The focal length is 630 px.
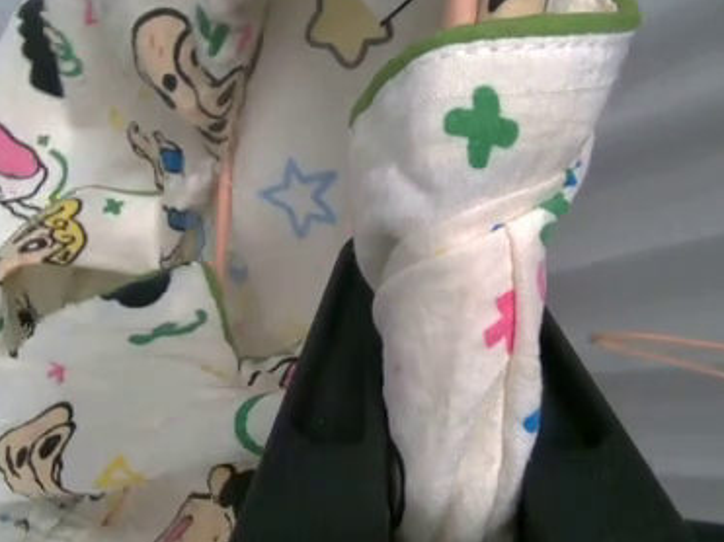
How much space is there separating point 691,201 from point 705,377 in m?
0.301

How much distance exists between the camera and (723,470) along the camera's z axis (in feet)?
3.489

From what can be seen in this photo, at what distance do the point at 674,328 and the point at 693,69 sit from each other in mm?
441

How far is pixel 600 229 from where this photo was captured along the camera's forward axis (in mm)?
1190

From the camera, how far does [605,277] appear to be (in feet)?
3.902

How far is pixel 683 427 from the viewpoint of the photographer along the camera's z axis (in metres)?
1.105

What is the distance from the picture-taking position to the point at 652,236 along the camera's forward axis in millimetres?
1117

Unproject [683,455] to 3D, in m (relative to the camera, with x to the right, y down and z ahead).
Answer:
(0.570, 0.327, 1.110)

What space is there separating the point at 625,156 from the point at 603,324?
315 mm

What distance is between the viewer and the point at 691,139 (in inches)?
41.45

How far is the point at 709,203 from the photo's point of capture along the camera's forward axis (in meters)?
1.043

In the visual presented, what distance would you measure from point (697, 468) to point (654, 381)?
163 mm

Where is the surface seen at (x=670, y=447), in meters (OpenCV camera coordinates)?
(0.553, 0.317, 1.126)

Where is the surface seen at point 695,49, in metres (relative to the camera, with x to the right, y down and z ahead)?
(0.552, -0.367, 1.035)

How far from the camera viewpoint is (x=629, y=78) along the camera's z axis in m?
1.120

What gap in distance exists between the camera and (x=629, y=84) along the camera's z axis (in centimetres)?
112.2
